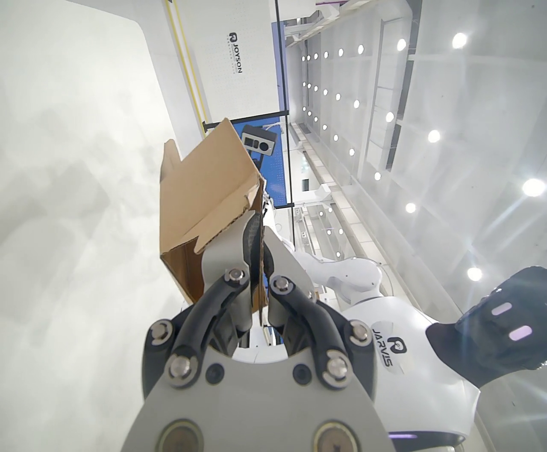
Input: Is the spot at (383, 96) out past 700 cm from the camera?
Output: No.
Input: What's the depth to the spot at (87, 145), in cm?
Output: 28.1 cm.
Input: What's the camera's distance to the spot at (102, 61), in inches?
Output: 12.3 in.
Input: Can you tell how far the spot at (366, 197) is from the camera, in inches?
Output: 209.3 in.
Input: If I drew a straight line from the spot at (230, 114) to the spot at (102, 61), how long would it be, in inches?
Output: 110.9 in.
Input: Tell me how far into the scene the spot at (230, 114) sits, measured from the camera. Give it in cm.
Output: 279.6 cm.
